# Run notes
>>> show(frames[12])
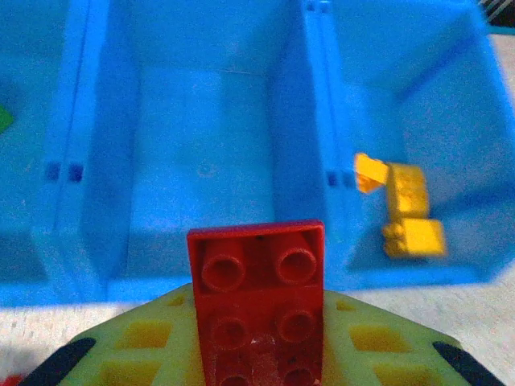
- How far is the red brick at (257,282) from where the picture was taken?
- 2.8 inches.
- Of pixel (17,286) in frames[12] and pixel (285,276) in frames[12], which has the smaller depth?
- Pixel (285,276) in frames[12].
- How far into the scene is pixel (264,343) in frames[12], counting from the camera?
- 2.9 inches.
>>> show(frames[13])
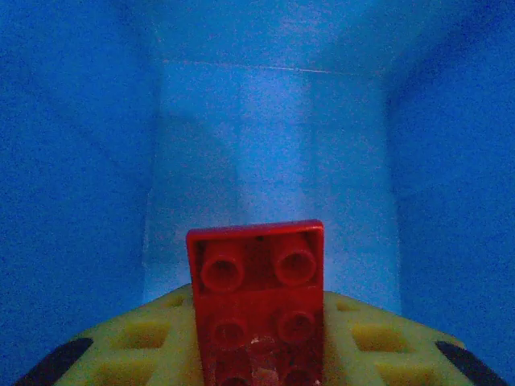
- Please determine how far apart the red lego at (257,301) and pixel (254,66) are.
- 5.4 inches.
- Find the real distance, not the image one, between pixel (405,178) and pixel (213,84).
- 4.4 inches.
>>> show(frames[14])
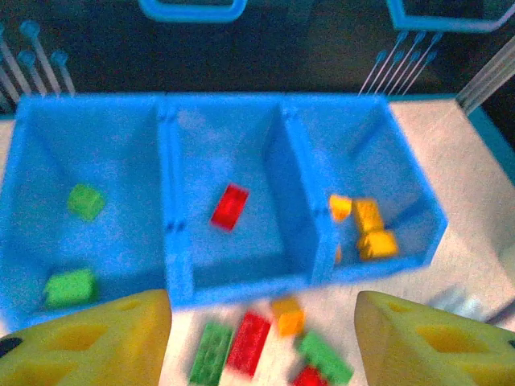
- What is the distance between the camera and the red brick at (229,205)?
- 16.4 inches.
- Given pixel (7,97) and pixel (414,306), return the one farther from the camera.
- Pixel (7,97).
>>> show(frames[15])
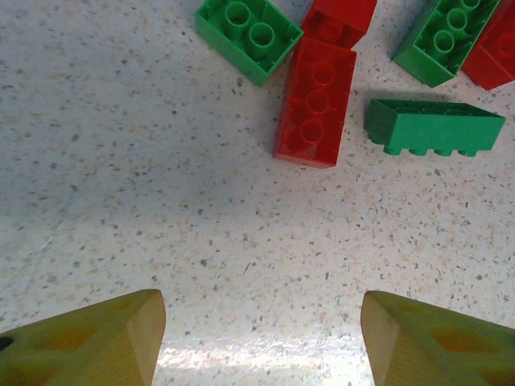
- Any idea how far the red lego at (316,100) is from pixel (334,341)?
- 5.5 inches.
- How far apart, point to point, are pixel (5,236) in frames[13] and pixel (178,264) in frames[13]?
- 3.8 inches.
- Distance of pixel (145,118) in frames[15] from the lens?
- 6.8 inches.
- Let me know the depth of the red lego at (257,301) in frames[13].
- 2.9 inches.
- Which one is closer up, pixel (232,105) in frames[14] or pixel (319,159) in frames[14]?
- Pixel (232,105) in frames[14].
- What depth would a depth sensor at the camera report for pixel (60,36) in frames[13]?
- 2.8 inches.
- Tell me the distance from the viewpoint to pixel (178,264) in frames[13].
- 5.8 inches.
